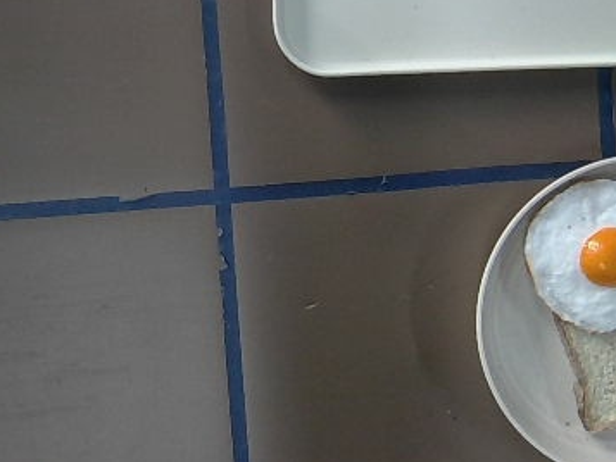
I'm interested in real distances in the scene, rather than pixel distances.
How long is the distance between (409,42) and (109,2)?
0.185m

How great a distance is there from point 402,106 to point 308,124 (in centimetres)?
5.9

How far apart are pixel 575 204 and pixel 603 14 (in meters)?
0.119

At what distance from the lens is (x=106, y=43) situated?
1.580 ft

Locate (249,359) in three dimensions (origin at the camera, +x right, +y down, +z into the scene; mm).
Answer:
(-37, 81, 503)

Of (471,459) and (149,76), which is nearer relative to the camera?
(149,76)

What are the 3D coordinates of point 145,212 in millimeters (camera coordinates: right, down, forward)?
(-101, -11, 491)

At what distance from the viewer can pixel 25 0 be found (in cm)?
47.6

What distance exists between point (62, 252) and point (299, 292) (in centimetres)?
15.0

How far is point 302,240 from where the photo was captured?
50.0cm

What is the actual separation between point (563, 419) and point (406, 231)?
15.1cm

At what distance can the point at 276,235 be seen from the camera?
49.8 centimetres

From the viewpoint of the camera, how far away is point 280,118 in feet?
1.618

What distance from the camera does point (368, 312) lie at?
507mm

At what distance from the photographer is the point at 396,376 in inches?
20.12

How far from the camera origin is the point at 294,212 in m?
0.498

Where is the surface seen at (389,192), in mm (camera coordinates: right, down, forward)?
(50, -24, 502)

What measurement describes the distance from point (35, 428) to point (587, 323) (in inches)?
13.53

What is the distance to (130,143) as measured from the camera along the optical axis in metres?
0.487
